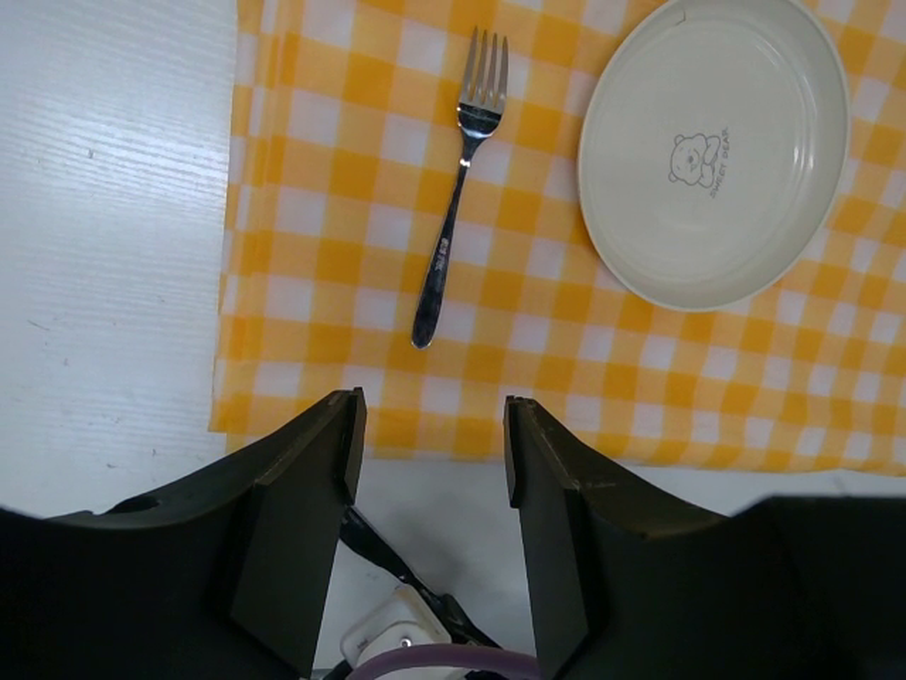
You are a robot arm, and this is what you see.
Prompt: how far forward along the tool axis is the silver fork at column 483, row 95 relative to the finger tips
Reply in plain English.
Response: Along where the gripper points, the separation between its tips and the silver fork at column 483, row 95 is 229 millimetres.

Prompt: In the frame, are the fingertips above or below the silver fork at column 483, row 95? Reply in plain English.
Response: The fingertips appear below the silver fork at column 483, row 95 in the frame.

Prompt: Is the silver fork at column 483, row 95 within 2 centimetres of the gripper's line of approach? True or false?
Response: False

